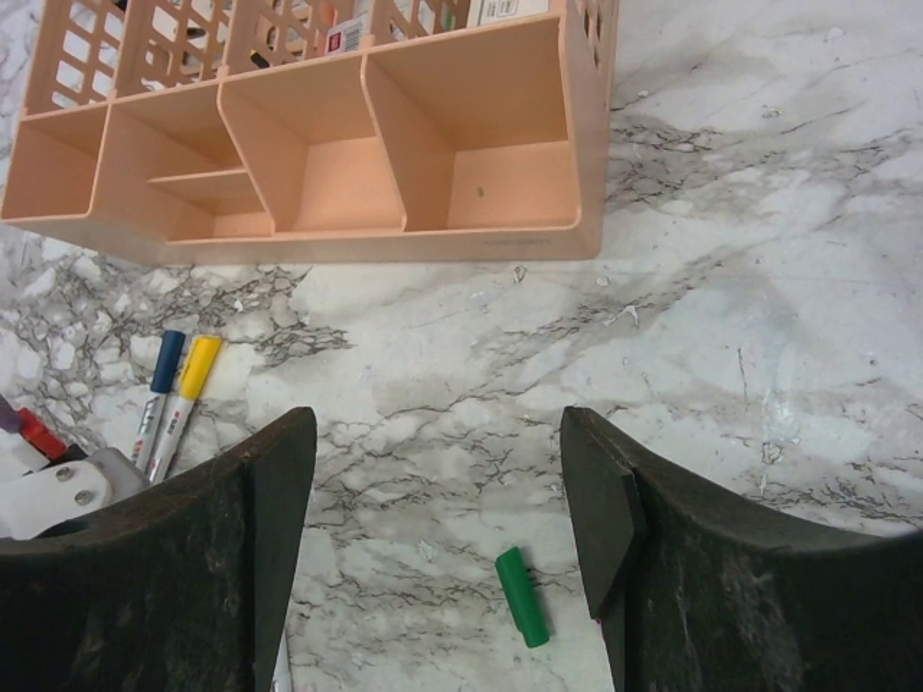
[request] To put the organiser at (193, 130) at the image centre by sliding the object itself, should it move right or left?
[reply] right
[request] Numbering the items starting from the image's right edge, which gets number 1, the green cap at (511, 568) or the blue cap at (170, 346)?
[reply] the green cap
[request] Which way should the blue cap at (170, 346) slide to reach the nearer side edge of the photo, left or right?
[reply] left
